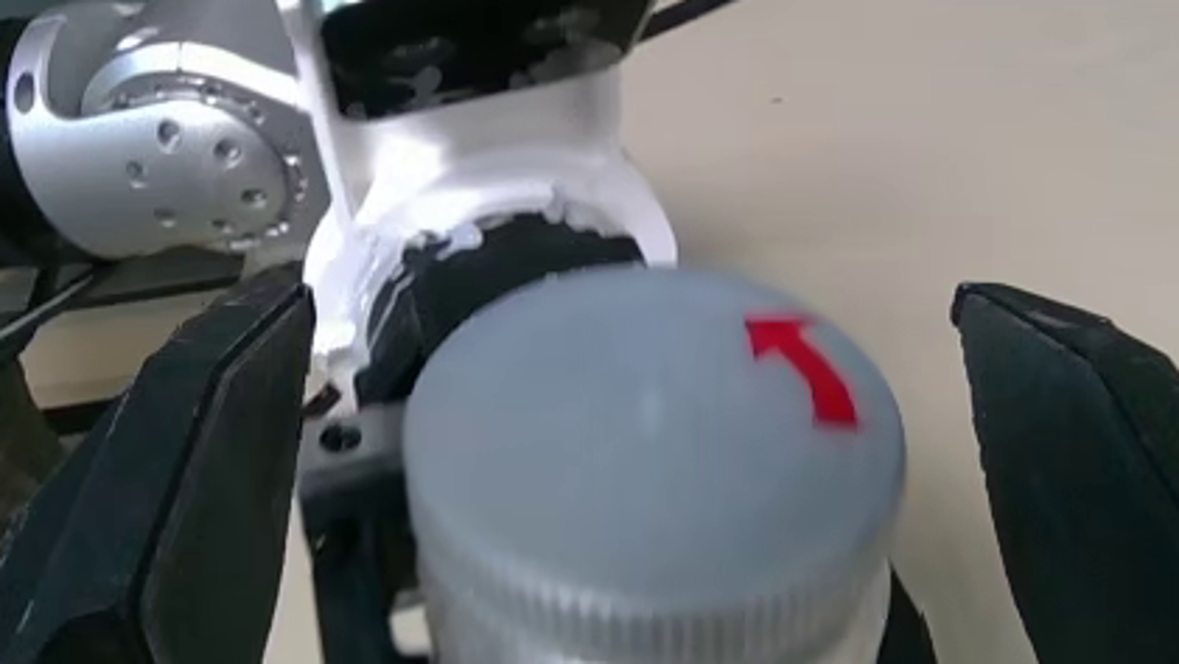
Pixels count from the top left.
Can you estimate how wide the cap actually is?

4.7 cm.

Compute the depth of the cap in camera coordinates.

10.7 cm.

